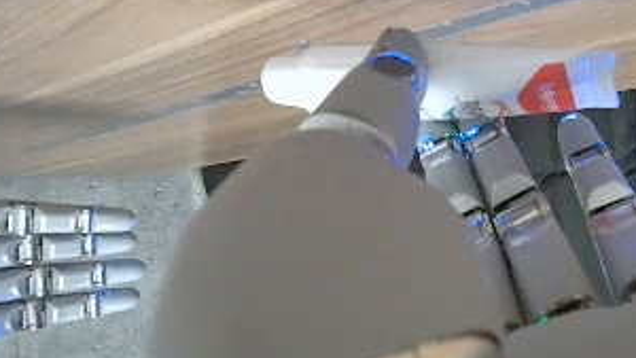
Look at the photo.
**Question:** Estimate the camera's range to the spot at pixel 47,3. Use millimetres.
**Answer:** The estimated depth of the spot at pixel 47,3 from the camera is 228 millimetres.

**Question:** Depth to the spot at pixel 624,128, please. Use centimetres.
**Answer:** Relative to the camera, the spot at pixel 624,128 sits at a depth of 47.0 centimetres.

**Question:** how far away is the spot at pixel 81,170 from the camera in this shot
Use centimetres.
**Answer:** The spot at pixel 81,170 appears at a camera distance of 77.4 centimetres.

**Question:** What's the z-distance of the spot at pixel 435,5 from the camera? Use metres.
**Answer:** Looking through the camera, the spot at pixel 435,5 is about 0.219 metres away.

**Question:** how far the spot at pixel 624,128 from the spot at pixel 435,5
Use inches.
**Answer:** The distance from the spot at pixel 624,128 to the spot at pixel 435,5 is 15.2 inches.

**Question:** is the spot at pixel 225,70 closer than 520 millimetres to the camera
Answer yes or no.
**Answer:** Yes

